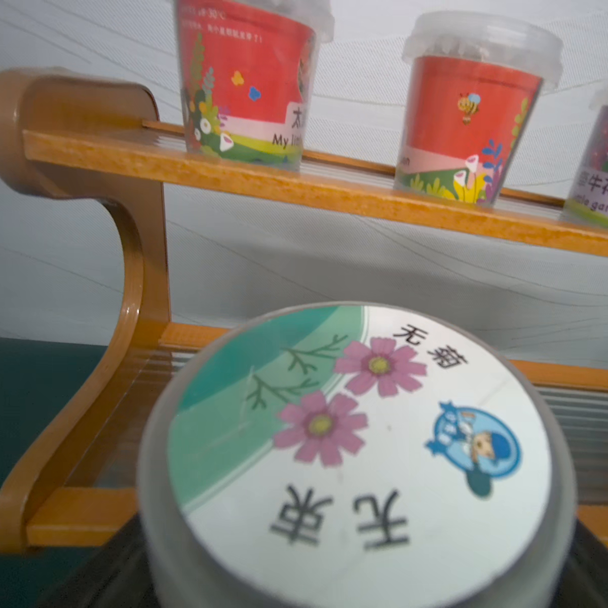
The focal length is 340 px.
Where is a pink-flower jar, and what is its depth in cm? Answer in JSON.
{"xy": [351, 448], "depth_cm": 6.2}
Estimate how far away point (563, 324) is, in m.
0.564
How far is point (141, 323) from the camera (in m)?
0.212
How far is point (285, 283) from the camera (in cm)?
47.2
